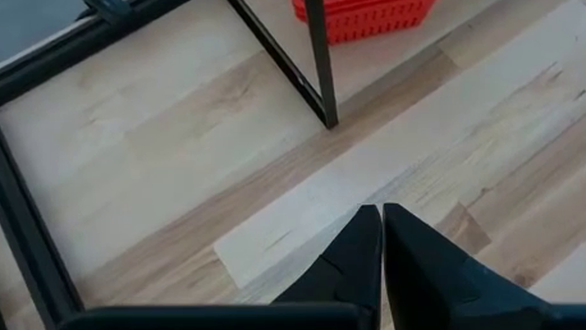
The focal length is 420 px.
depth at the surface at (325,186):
35 cm
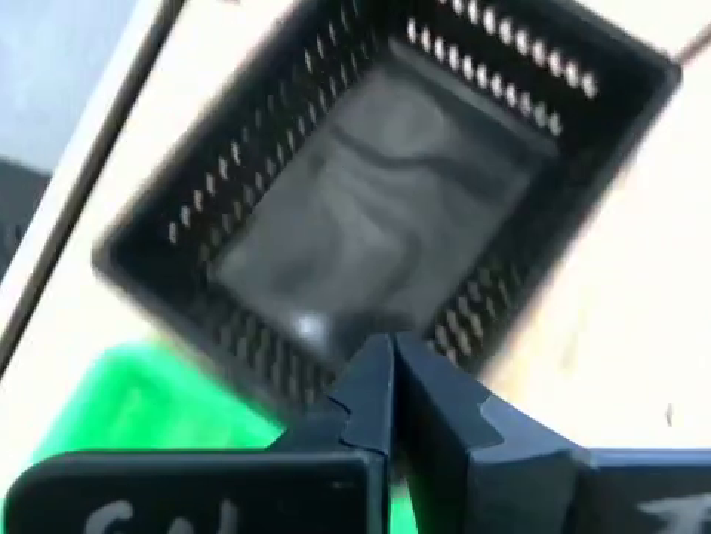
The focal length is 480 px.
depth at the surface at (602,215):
25 cm
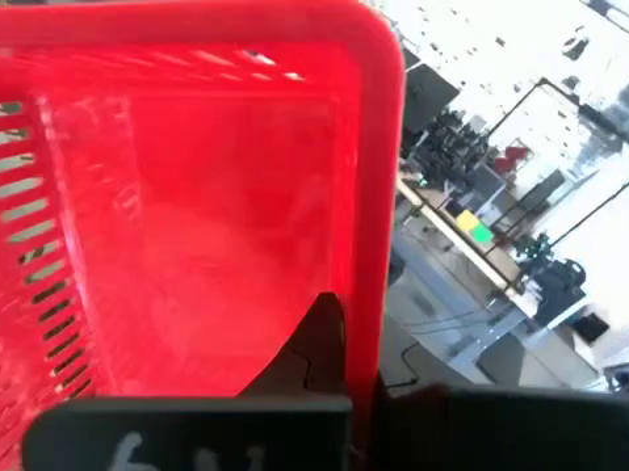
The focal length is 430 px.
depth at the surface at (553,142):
351 cm
